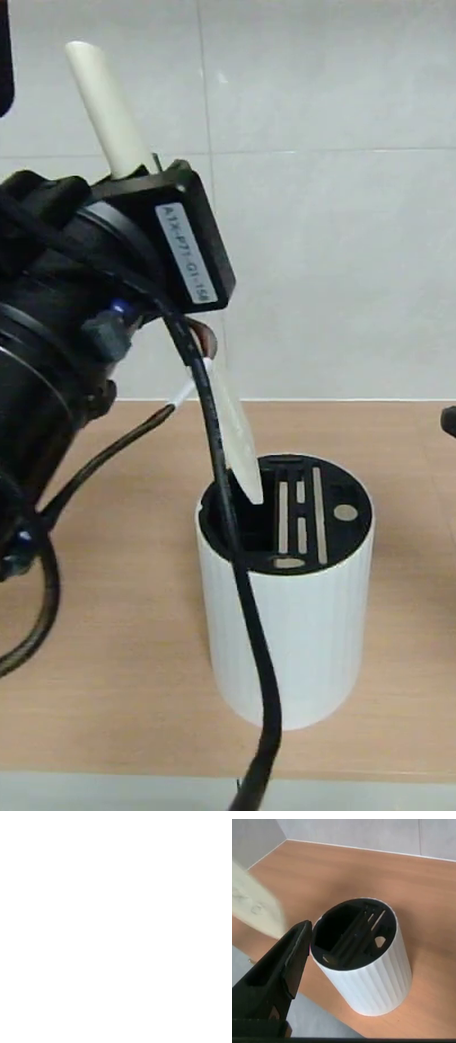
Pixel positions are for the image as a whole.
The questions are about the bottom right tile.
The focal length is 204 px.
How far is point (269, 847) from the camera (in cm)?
103.3
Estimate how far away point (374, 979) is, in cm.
31.8
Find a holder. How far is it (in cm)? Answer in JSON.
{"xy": [369, 987], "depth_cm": 33.0}
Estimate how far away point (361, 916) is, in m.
0.352
